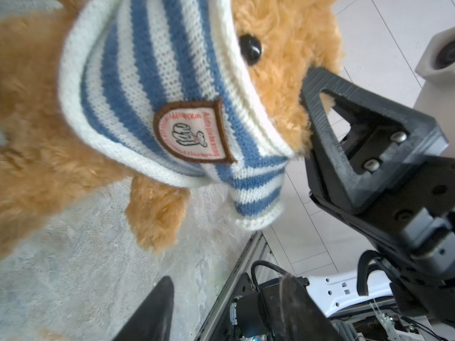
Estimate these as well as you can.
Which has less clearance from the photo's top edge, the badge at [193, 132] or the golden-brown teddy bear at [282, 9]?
the golden-brown teddy bear
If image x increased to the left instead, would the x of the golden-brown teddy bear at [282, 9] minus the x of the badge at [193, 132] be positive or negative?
negative
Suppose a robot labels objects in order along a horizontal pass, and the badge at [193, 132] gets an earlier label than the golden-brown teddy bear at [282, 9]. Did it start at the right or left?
left
